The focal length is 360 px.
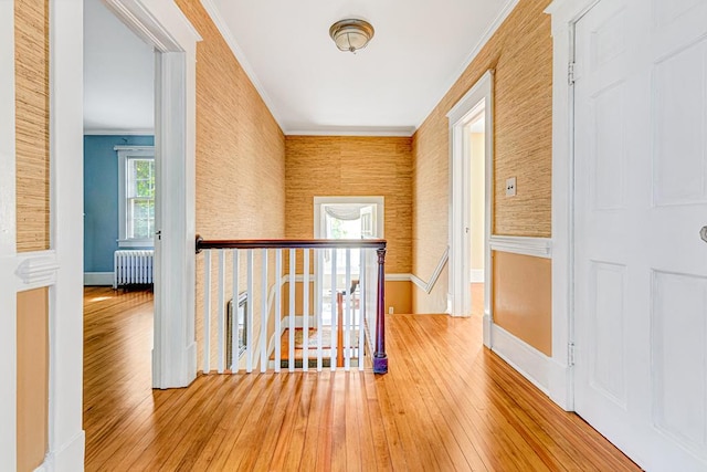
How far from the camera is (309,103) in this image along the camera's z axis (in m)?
4.62

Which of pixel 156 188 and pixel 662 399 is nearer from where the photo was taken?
pixel 662 399

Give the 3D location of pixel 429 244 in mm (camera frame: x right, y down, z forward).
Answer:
(1062, 124, 4992)

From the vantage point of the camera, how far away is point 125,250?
6.38 metres

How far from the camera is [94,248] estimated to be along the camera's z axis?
21.0 feet

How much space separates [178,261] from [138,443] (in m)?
0.94

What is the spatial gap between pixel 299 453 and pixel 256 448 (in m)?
0.20

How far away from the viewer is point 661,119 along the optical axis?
54.7 inches

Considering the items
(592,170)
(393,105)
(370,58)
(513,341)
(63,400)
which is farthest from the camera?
(393,105)

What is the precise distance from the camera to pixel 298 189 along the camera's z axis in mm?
6031

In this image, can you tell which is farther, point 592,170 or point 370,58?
point 370,58

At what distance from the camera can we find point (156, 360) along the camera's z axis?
2.12 metres

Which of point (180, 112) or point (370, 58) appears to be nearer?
point (180, 112)

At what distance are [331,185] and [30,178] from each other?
496 cm

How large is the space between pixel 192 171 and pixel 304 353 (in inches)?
55.4

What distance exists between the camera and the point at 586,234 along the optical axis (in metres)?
1.81

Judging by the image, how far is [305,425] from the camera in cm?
175

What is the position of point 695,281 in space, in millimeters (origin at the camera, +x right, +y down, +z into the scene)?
(1209, 160, 1258)

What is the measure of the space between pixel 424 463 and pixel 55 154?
1807 millimetres

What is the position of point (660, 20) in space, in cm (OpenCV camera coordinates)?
(120, -84, 139)

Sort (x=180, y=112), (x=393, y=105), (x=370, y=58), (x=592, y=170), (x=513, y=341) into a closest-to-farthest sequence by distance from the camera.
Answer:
(x=592, y=170)
(x=180, y=112)
(x=513, y=341)
(x=370, y=58)
(x=393, y=105)

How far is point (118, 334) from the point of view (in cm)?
342

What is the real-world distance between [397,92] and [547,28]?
2253 millimetres
